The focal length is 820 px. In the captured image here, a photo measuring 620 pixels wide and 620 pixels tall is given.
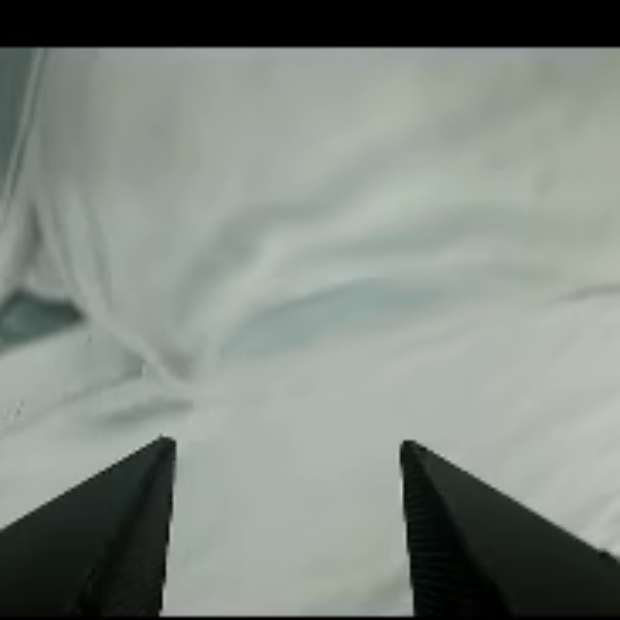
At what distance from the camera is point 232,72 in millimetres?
193

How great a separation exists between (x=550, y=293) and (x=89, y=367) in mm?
163

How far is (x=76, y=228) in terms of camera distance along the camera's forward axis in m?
0.192

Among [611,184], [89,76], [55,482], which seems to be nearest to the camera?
[89,76]

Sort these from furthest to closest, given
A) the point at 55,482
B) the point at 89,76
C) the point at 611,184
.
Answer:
the point at 611,184, the point at 55,482, the point at 89,76

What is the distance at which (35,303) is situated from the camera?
0.639 ft

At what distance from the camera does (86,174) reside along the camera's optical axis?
187 mm

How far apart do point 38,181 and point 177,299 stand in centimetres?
4.8

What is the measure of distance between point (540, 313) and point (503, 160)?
0.219ft

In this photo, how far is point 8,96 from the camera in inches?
6.75

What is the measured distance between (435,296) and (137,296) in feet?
0.326

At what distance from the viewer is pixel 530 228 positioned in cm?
26.8

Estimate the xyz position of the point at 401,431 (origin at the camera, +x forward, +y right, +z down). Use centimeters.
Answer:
(28.4, 3.2, 4.3)

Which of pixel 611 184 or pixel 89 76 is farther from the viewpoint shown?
pixel 611 184

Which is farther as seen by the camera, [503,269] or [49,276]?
[503,269]

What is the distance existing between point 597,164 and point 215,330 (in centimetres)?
13.9

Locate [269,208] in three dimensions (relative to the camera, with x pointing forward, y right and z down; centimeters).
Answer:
(21.5, -1.1, -2.7)

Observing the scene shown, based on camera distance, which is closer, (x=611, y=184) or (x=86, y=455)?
(x=86, y=455)

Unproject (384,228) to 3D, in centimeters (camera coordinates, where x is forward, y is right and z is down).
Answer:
(23.8, 2.2, -2.4)

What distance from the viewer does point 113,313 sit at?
0.206 meters

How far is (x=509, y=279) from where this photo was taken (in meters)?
0.274

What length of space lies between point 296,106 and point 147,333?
0.070 meters

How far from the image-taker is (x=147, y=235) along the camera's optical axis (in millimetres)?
201
